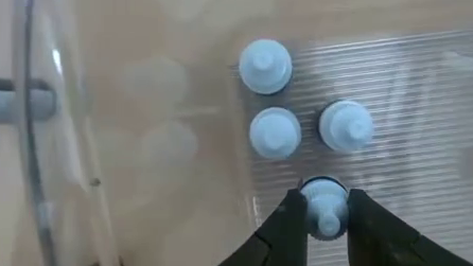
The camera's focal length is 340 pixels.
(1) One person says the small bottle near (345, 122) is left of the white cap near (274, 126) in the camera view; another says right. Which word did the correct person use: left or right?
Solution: Right.
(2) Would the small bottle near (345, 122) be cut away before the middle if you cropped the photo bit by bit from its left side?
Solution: No.
